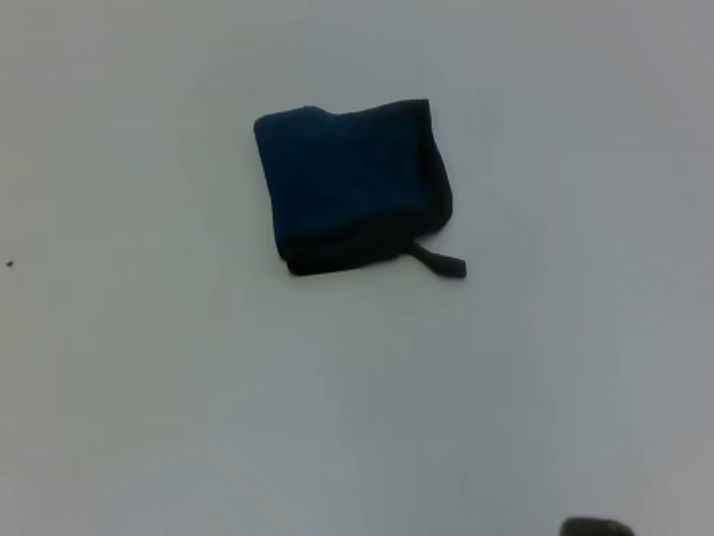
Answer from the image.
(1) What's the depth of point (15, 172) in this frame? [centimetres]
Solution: 61.3
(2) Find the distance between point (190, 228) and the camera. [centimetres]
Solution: 58.7
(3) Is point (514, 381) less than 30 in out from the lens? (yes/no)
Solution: yes
